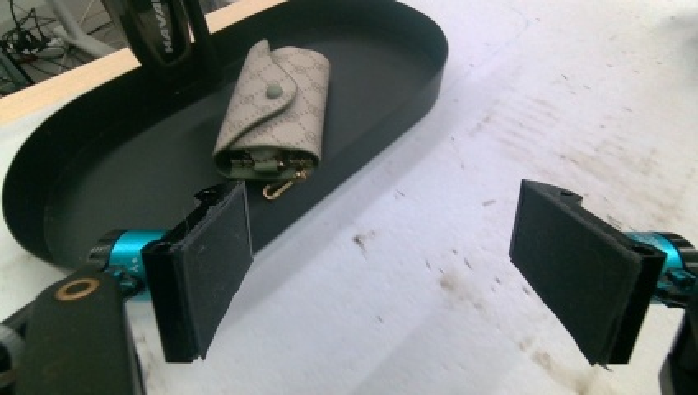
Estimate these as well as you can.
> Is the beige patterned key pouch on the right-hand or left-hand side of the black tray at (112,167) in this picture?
Right
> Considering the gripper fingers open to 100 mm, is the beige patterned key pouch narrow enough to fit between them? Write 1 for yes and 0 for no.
1
